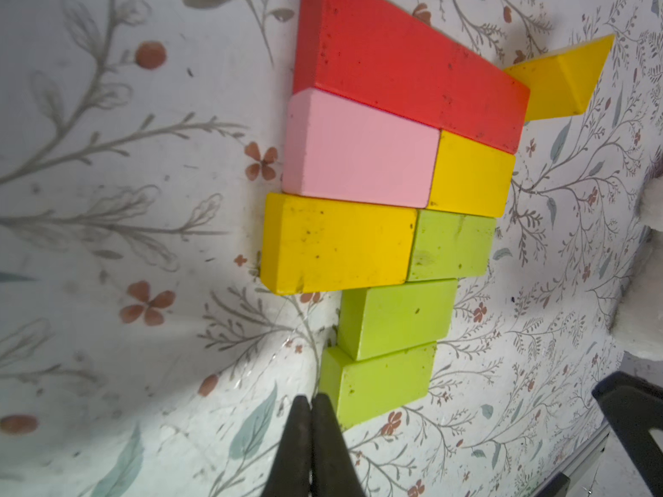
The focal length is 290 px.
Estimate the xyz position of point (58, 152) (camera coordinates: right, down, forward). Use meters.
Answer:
(-0.066, -0.022, 0.065)

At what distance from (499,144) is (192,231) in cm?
14.1

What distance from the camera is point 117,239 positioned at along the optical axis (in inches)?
2.98

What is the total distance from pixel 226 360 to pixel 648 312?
47.4cm

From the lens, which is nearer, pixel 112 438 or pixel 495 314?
pixel 112 438

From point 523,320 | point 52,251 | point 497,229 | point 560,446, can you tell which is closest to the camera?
point 52,251

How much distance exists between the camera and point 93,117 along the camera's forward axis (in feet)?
0.22

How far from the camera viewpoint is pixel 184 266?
8.7cm

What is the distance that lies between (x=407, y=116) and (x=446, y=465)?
234 mm

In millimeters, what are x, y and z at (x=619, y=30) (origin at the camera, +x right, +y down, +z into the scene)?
(206, -146, 217)

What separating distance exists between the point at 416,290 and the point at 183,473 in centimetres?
11.4

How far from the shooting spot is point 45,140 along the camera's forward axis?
0.209 feet

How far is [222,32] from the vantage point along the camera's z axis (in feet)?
0.26

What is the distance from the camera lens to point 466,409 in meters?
0.22

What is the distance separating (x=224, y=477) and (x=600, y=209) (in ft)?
1.17

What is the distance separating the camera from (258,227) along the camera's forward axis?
98mm

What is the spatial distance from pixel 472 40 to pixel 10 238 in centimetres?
18.3

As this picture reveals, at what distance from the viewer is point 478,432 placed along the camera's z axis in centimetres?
23.7

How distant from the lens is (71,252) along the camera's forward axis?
7.1cm

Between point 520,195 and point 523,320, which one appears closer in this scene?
point 520,195

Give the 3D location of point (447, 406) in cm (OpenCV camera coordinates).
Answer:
(7.8, 10.1, 19.9)

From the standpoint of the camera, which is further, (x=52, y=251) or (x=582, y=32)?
(x=582, y=32)

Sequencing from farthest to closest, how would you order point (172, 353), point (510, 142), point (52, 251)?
point (510, 142)
point (172, 353)
point (52, 251)
